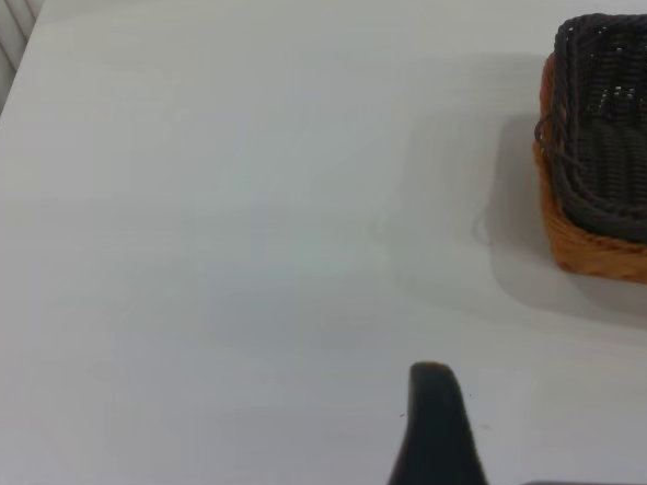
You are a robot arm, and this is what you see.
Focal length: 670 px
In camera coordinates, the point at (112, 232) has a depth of 558 millimeters.
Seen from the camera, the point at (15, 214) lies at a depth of 563 millimeters.
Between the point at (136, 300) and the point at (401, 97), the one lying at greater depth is the point at (401, 97).
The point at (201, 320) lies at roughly 517 millimeters from the camera.
